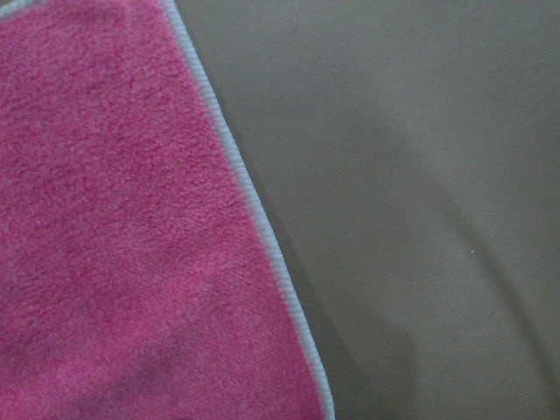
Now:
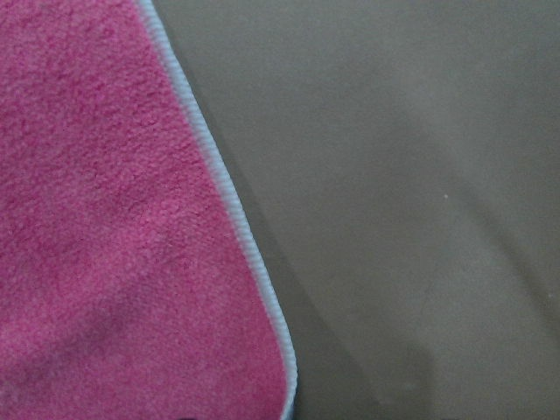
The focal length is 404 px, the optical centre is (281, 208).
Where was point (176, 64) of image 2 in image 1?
[226, 129]
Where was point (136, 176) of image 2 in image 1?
[186, 230]
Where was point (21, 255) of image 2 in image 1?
[78, 300]
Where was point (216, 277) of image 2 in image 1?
[258, 324]
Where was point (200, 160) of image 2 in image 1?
[246, 216]
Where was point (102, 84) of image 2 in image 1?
[158, 146]
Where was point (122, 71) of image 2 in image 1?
[177, 134]
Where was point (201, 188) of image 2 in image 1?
[246, 242]
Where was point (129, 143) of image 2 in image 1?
[181, 199]
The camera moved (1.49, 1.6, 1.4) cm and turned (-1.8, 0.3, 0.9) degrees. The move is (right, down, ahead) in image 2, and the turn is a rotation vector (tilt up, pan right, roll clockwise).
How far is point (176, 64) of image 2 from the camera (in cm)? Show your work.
Match in image 1: (226, 129)
Lens distortion: small
Without the rotation = (226, 129) rotated by (1.8, -0.3, -0.9) degrees = (222, 117)
Parallax in y = 117 − 64 = 53 px
Pixels from centre = 117 − 208 = -91 px
Depth = (focal length × move down − pixels from centre × move ahead) / parallax = (404 × 1.6 − (-91) × 1.4) / 53 = (646.4 − (-127.4)) / 53 = 773.8 / 53 = 14.6 cm
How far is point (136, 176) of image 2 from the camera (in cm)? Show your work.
Match in image 1: (186, 230)
Lens distortion: small
Without the rotation = (186, 230) rotated by (1.8, -0.3, -0.9) degrees = (184, 219)
Parallax in x = 184 − 136 = 48 px
Pixels from centre = 184 − 281 = -97 px
Depth = (focal length × move right − pixels from centre × move ahead) / parallax = (404 × 1.49 − (-97) × 1.4) / 48 = (601.96 − (-135.8)) / 48 = 737.76 / 48 = 15.4 cm
